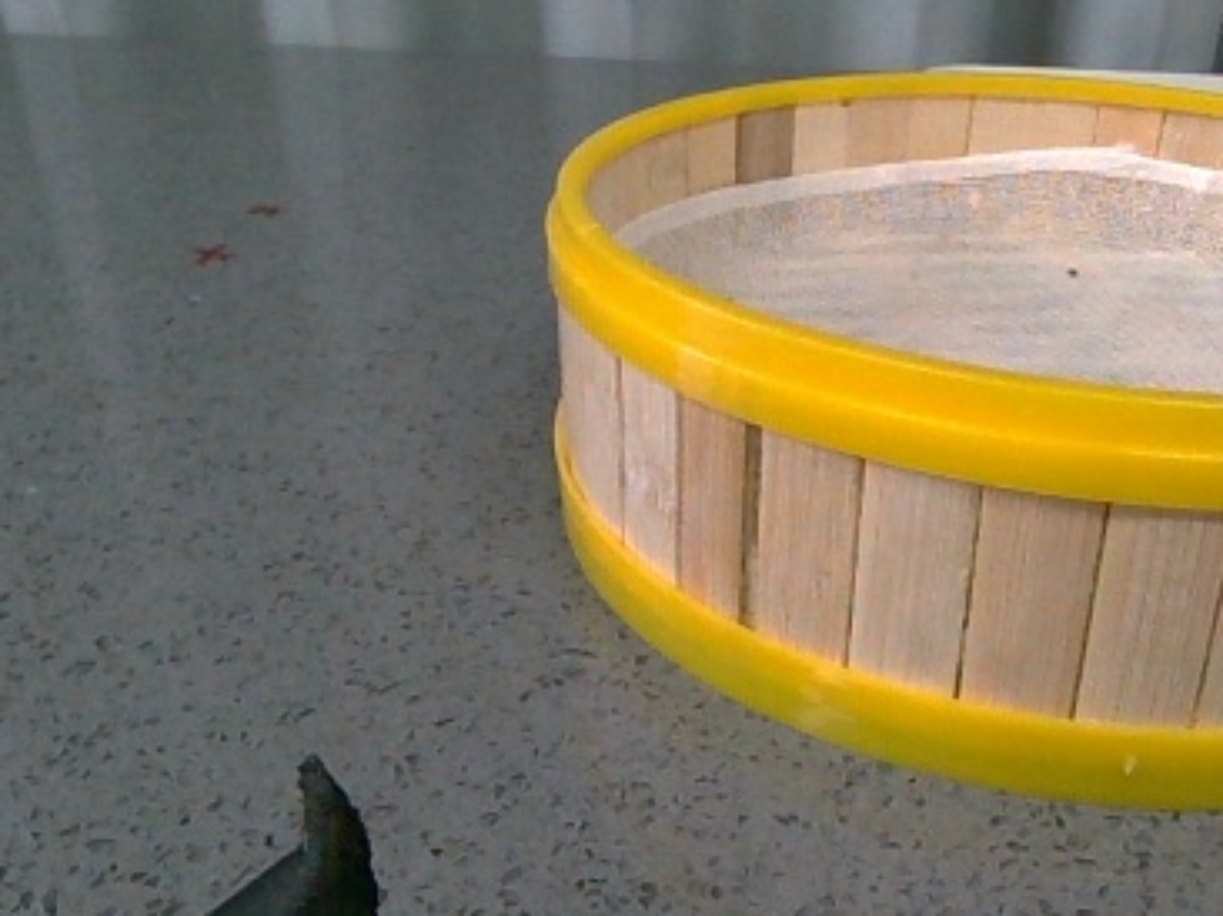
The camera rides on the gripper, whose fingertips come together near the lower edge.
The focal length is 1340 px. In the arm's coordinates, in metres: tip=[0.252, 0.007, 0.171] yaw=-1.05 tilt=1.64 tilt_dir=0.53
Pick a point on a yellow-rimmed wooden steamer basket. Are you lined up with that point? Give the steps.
Yellow-rimmed wooden steamer basket: pixel (1004, 576)
Where the gripper would land if lowered vertically: below the picture
Gap right in the picture: about 0.021 m
Gap up in the picture: about 0.088 m
Picture right, in the arm's axes = (cos(yaw), sin(yaw)) = (cos(-1.05), sin(-1.05)) = (0.498, -0.867)
Picture up, in the arm's axes = (-sin(yaw), cos(yaw)) = (0.867, 0.498)
Move = gap right * picture right + gap up * picture up = 0.021 * (0.498, -0.867) + 0.088 * (0.867, 0.498) = (0.087, 0.026) m
New position = tip + move = (0.252, 0.007) + (0.087, 0.026) = (0.339, 0.033) m
Distance to move = sqrt(0.087^2 + 0.026^2) = 0.091 m
Lined up (within 0.02 m)? 0.091 >= 0.02, so no
